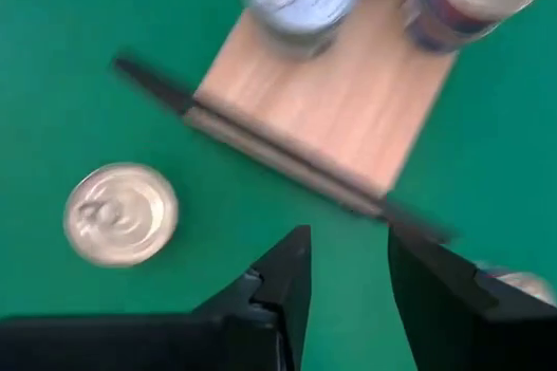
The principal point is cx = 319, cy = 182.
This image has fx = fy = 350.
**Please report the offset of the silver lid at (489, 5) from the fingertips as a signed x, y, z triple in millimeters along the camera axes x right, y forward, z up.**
(119, 150, 152)

